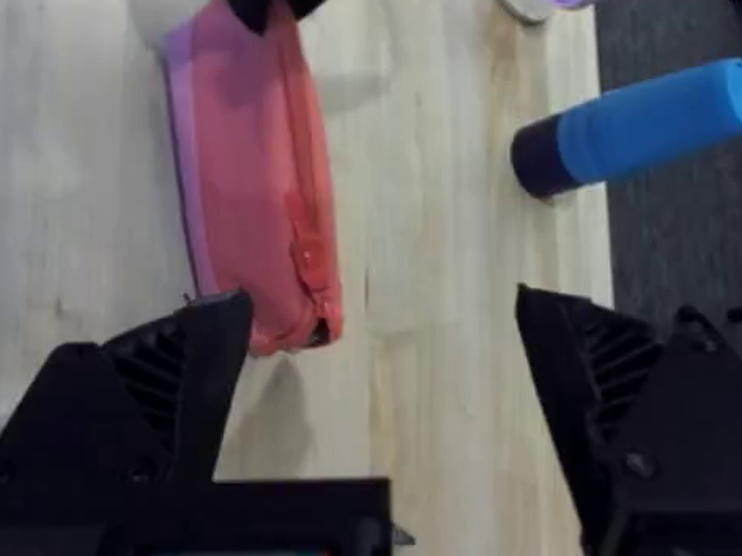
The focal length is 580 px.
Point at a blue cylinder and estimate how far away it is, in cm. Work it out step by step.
Pixel: (643, 123)
Opposite edges: (623, 86), (649, 165)
Size in pixels = √((649 − 623)² + (165 − 86)²) = 83 px
True size ≈ 6.9 cm
Depth = focal length × true size / size in pixels = 580 × 6.9 / 83 = 48.2 cm
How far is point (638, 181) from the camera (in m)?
2.229
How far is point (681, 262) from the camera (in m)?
2.350
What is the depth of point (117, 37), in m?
0.369
